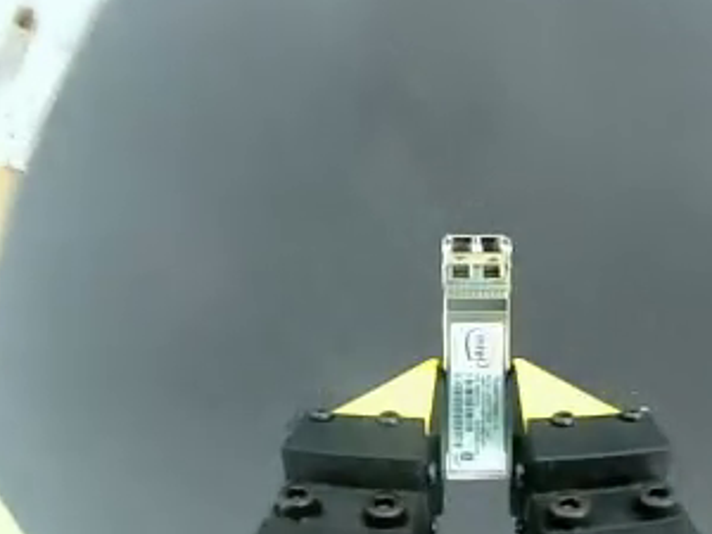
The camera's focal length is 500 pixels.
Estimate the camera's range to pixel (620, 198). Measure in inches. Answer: I'd estimate 6.4 inches.
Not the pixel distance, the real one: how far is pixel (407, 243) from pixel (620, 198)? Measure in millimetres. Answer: Estimated: 83 millimetres.
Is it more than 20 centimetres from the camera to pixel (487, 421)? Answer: No.
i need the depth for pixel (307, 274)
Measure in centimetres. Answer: Maybe 21.1 centimetres.
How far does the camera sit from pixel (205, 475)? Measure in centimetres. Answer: 22.2 centimetres.
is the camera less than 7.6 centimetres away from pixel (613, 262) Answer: No.
